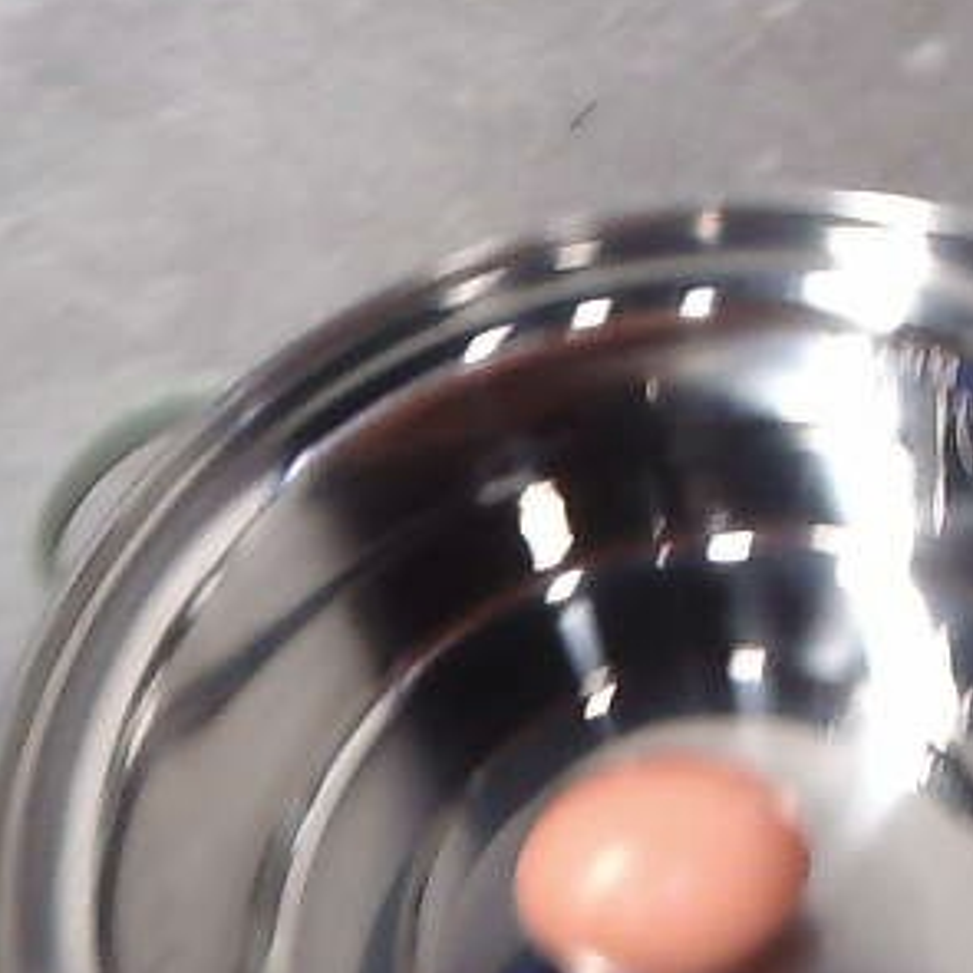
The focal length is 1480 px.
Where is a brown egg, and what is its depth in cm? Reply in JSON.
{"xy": [667, 862], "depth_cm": 27.0}
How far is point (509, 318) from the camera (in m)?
0.31
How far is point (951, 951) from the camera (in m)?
0.31
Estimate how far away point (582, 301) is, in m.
0.30
